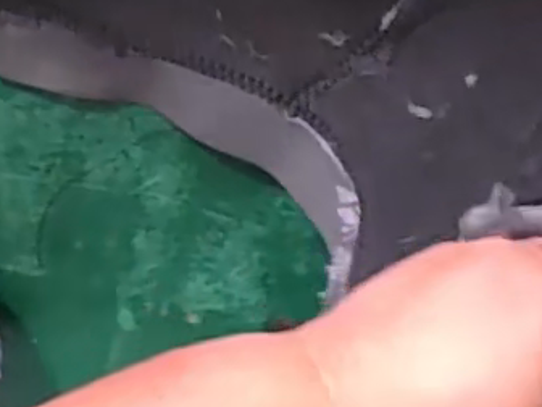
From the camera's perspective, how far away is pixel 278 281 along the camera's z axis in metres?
0.50

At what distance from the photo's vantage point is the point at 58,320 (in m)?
0.51

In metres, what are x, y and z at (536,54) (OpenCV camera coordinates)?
(0.117, -0.066, 0.391)

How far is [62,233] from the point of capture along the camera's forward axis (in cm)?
50.3

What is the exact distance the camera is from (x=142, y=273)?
507 mm

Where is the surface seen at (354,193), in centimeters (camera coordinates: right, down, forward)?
(4.0, -0.5, 43.4)

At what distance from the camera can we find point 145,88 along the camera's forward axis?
46.5cm

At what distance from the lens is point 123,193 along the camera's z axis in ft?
1.63

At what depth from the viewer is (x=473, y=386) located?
0.24m

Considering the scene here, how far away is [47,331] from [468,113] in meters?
0.26

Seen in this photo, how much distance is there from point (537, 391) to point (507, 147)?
15.2cm

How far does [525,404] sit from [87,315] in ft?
1.02

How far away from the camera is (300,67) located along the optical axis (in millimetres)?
444

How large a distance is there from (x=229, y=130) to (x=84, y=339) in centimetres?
14.1

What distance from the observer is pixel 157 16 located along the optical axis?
17.75 inches

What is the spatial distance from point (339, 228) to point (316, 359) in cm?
18.5

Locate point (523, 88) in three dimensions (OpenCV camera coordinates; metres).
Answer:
(0.109, -0.050, 0.386)
